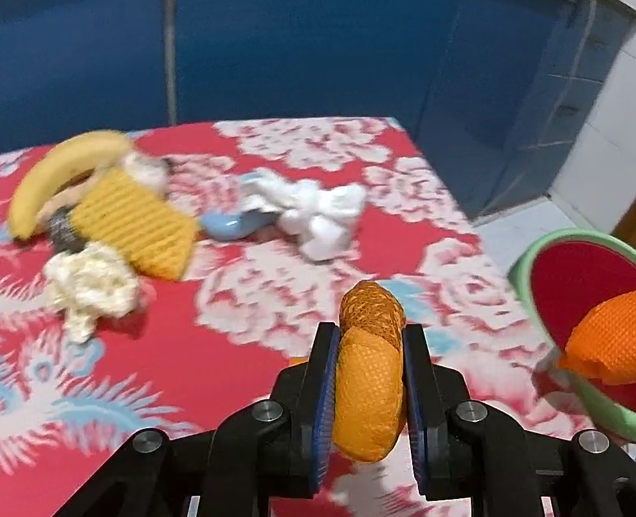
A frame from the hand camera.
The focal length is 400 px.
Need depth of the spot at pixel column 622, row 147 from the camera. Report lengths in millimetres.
970
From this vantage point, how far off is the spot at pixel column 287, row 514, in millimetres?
173
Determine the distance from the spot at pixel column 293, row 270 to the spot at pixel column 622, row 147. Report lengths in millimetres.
1260
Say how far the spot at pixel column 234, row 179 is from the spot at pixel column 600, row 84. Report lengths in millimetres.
1215
